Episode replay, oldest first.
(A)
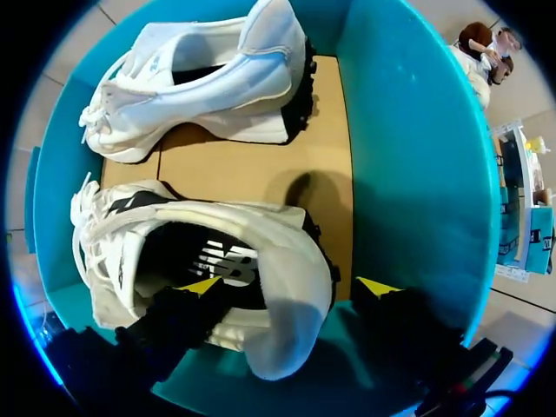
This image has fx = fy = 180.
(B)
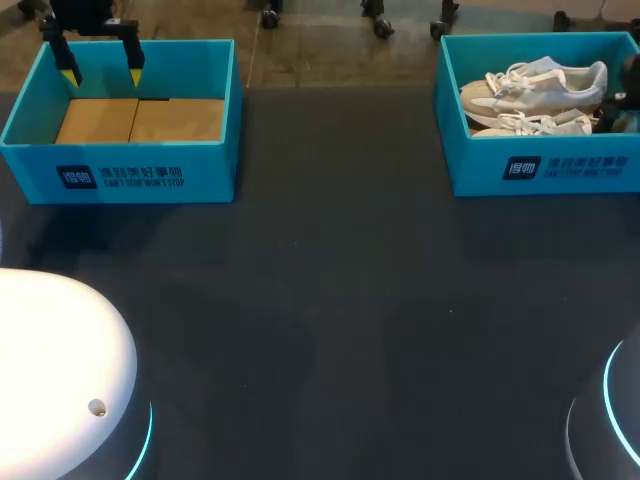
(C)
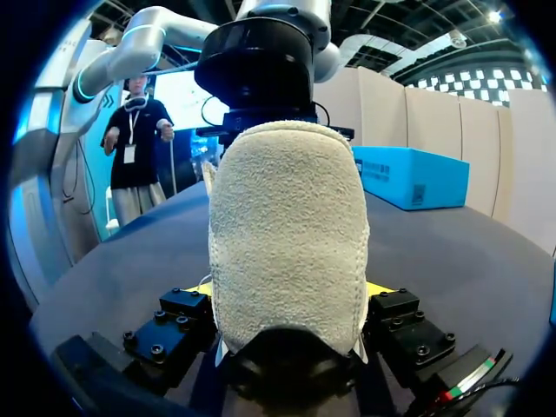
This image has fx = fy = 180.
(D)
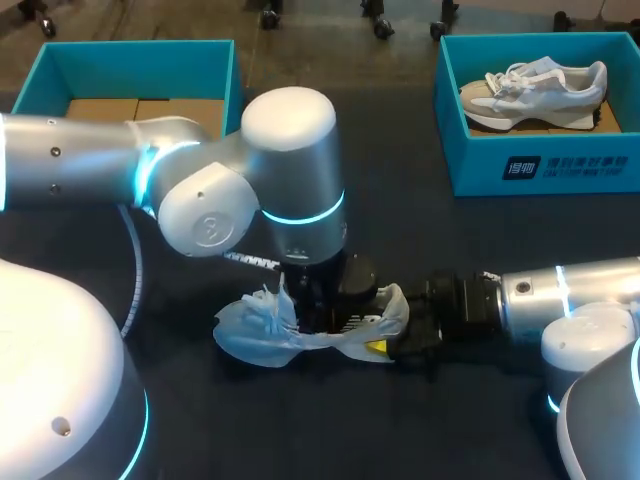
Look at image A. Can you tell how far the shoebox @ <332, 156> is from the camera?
roughly 6.4 inches
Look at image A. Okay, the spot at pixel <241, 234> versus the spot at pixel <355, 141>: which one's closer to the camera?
the spot at pixel <241, 234>
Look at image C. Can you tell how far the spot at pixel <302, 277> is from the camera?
roughly 2.4 inches
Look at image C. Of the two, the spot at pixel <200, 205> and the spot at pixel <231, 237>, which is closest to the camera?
the spot at pixel <231, 237>
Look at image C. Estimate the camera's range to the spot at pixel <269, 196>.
roughly 2.6 inches
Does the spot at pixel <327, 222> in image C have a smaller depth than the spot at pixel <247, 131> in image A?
yes
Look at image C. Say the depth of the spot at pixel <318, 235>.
roughly 2.5 inches
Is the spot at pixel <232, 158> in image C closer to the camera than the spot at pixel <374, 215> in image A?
yes
